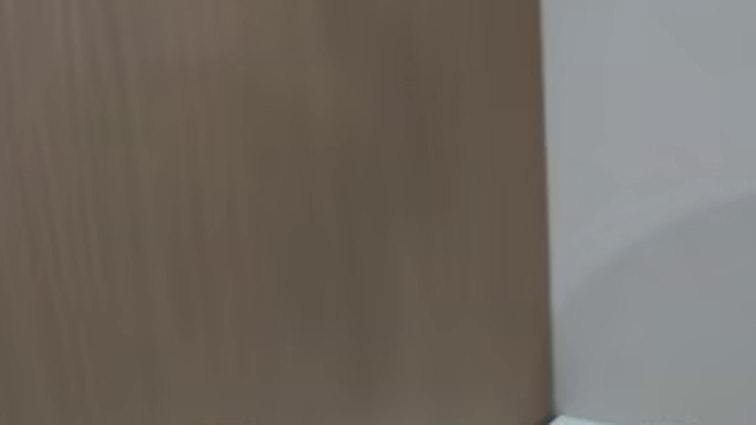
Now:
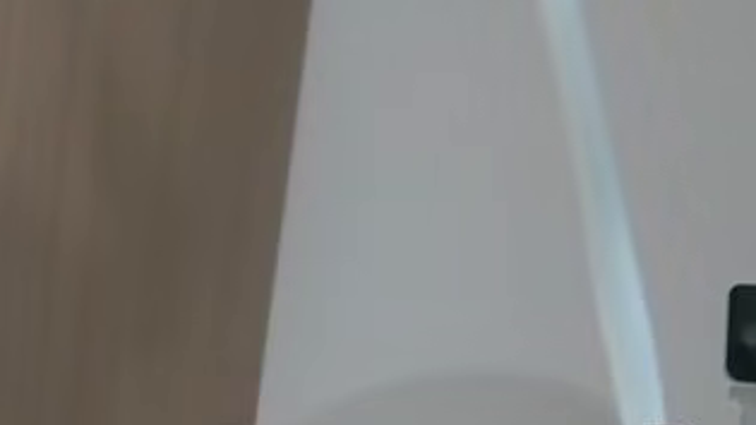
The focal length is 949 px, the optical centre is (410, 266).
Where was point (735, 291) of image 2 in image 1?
out of view
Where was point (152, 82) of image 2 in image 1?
out of view
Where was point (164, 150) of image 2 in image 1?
[394, 5]
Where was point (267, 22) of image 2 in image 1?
out of view
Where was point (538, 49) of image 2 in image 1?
out of view
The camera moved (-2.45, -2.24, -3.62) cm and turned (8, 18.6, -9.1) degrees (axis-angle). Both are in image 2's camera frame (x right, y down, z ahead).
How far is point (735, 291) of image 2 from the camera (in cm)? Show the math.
Match in image 1: out of view, so can't triangulate
Depth by eye ≈ 37.9 cm
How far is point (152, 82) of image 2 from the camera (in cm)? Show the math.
Match in image 1: out of view, so can't triangulate
Depth by eye ≈ 63.8 cm
